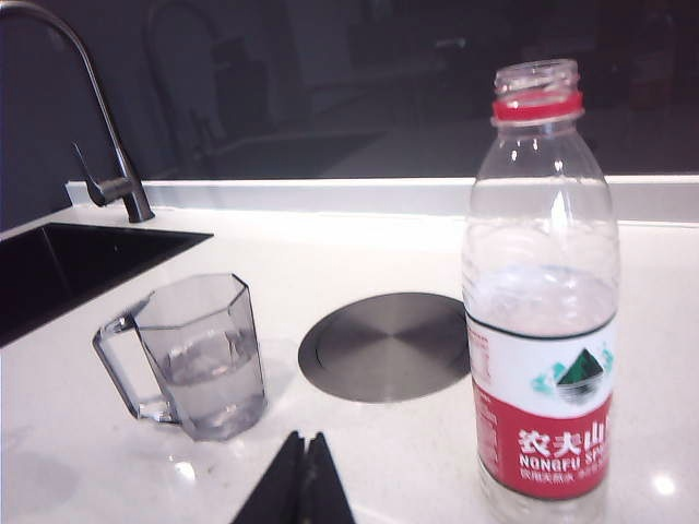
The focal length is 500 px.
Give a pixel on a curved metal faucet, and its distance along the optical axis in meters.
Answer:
(134, 201), 1.03 meters
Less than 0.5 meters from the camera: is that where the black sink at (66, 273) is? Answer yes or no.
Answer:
no
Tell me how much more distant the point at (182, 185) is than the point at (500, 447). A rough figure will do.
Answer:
0.77 meters
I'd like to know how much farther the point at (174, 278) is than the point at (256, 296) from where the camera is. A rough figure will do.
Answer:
0.09 meters
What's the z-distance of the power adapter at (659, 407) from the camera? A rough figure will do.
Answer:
not in the image
